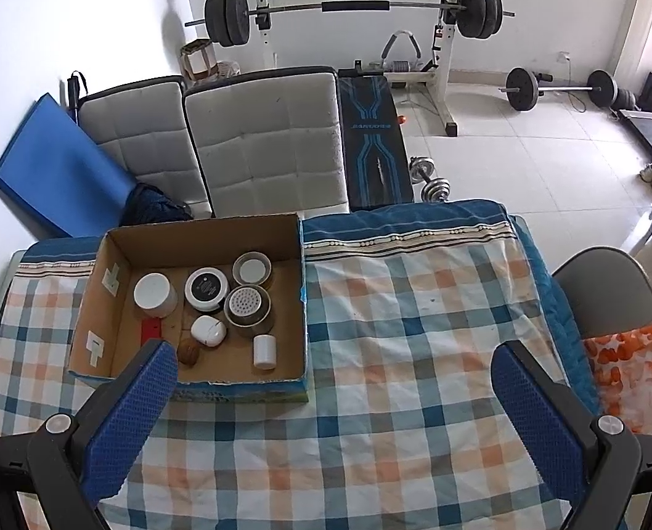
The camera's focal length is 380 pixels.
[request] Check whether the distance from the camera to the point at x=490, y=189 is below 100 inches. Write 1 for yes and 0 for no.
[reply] 1
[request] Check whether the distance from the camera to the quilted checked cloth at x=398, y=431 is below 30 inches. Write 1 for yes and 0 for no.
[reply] 1
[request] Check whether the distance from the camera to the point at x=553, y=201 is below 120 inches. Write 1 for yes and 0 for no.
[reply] 1
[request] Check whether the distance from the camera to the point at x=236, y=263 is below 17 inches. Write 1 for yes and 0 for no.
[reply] 0
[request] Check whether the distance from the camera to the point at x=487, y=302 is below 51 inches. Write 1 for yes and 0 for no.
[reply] 1
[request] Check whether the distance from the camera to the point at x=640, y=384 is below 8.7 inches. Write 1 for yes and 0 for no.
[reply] 0
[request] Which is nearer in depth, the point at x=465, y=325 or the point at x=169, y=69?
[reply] the point at x=465, y=325
